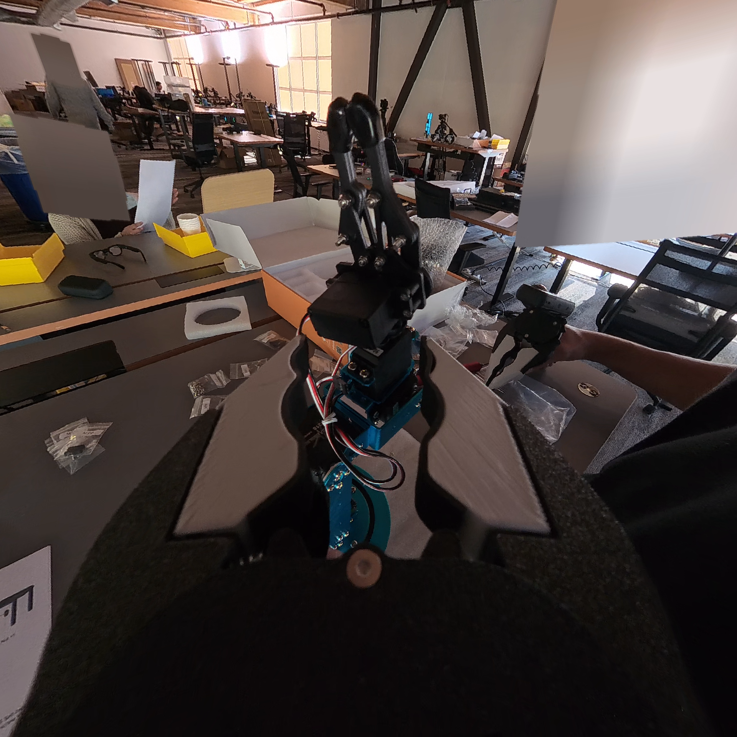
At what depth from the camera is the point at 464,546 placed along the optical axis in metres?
0.067

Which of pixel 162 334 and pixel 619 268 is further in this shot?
pixel 619 268

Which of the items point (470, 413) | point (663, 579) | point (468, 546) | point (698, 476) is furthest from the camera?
point (698, 476)

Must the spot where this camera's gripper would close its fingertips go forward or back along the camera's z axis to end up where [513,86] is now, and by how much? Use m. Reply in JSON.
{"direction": "forward", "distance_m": 4.737}

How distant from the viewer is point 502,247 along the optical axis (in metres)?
4.134

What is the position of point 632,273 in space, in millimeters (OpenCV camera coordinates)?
(1585, -568, 1858)

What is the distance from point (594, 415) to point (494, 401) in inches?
21.32

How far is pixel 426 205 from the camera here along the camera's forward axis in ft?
7.765

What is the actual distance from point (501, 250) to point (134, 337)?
171.56 inches

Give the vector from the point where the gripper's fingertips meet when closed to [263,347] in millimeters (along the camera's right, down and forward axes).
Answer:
(-200, -26, 437)

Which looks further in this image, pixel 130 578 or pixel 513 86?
pixel 513 86

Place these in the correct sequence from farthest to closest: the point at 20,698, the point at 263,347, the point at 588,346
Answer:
1. the point at 263,347
2. the point at 588,346
3. the point at 20,698

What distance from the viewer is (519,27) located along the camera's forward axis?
4538 mm

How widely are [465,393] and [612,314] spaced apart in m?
2.377

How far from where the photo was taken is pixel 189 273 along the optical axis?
1.355 m

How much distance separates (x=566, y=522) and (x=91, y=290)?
1.507 meters

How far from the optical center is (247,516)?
0.063m

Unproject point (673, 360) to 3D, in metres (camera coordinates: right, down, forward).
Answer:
(0.457, -0.012, 0.464)

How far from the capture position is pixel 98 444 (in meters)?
0.408

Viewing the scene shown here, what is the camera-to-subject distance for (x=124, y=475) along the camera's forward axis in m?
0.383

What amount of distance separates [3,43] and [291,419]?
843.1cm

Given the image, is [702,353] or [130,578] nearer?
[130,578]

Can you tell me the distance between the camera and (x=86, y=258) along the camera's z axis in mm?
1388

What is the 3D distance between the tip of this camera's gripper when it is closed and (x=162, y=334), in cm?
59.9

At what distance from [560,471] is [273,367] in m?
0.090

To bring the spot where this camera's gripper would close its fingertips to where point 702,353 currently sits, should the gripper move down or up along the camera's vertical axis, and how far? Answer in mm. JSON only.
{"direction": "up", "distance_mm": 68}

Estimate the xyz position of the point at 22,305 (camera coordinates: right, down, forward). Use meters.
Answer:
(-1.218, -0.222, 1.089)
